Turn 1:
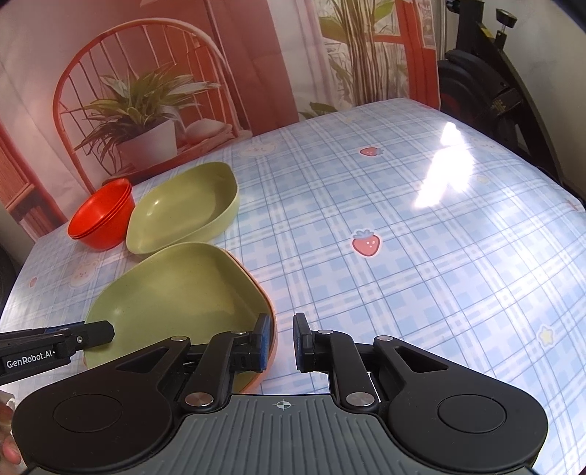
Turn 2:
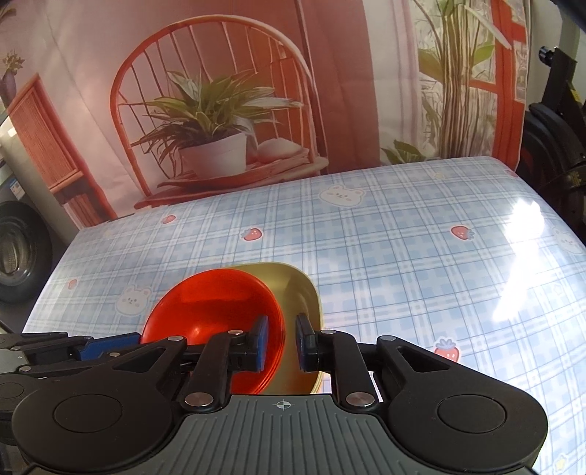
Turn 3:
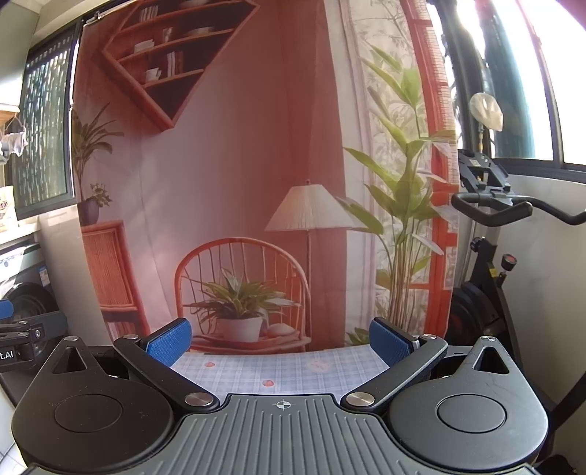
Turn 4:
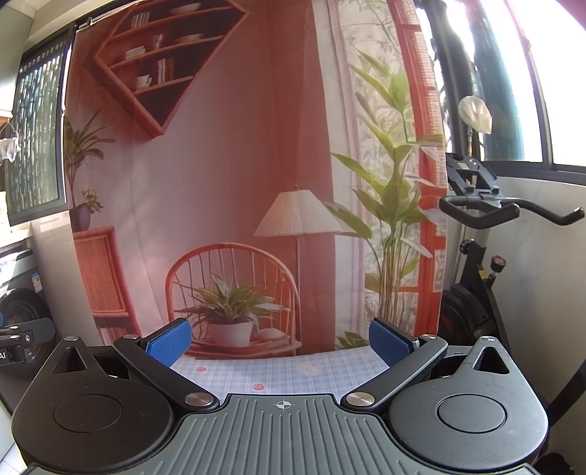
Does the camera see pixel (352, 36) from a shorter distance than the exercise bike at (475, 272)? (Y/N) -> Y.
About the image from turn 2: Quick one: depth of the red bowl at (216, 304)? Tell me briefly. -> Approximately 19.5 cm.
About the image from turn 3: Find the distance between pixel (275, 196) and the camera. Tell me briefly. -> 73.7 cm or so.
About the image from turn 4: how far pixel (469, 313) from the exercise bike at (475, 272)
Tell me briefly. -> Best guess: 15.2 cm.
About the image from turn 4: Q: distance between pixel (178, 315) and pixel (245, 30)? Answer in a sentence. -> They're about 92.0 cm apart.
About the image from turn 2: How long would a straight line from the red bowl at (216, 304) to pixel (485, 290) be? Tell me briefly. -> approx 26.4 cm
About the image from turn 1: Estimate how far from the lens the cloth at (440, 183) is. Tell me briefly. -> About 26.4 cm.
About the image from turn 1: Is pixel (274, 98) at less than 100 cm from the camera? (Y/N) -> Y.
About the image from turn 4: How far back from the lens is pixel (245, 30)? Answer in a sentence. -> I'd estimate 60.7 cm.
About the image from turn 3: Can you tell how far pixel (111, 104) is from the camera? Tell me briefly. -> Around 65.3 cm.
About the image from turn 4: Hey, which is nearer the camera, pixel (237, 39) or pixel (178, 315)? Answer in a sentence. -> Pretty sure it's pixel (237, 39).
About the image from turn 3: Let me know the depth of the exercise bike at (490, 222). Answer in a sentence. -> I'd say 49.7 cm.
